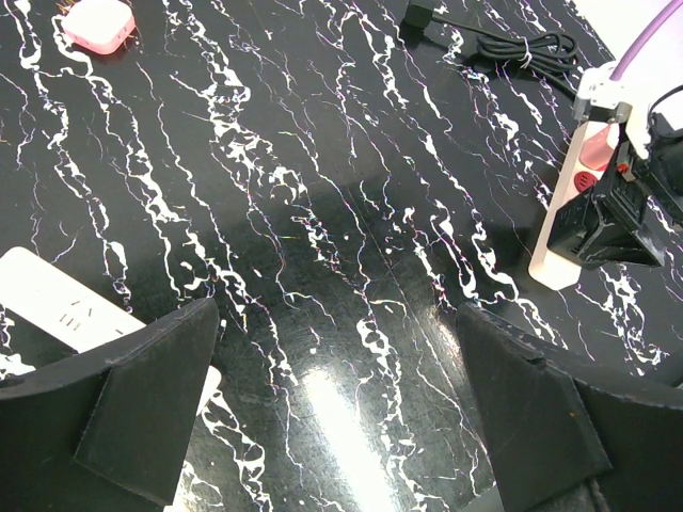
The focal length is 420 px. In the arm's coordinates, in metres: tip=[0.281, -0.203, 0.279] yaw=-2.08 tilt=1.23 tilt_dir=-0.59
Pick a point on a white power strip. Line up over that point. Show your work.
White power strip: at (36, 290)
Going straight down, the gripper lands at: (279, 375)
Error right in the image: about -0.201 m
Error up in the image: about 0.056 m
Image right, in the arm's axes = (cos(yaw), sin(yaw)) = (cos(-2.08), sin(-2.08)) = (-0.487, -0.873)
Image up, in the arm's axes = (-sin(yaw), cos(yaw)) = (0.873, -0.487)
Move = error right * image right + error up * image up = -0.201 * (-0.487, -0.873) + 0.056 * (0.873, -0.487) = (0.147, 0.148) m
New position = tip + move = (0.281, -0.203) + (0.147, 0.148) = (0.428, -0.055) m
Distance to move = sqrt(0.147^2 + 0.148^2) = 0.209 m
Already lined up (within 0.02 m)? 0.209 >= 0.02, so no
